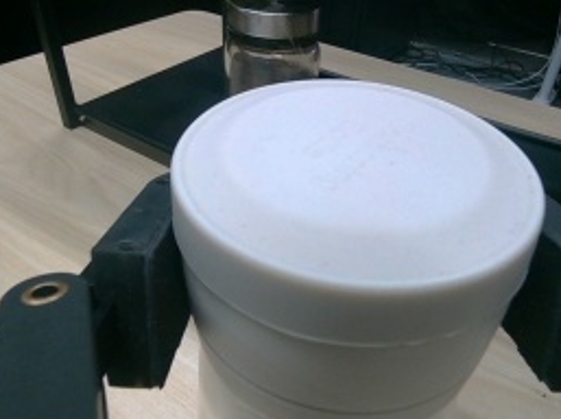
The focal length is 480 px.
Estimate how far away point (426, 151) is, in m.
0.073
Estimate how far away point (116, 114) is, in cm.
36.9
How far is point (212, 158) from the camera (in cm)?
6.9
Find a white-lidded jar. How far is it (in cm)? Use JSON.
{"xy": [361, 199], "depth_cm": 6.3}
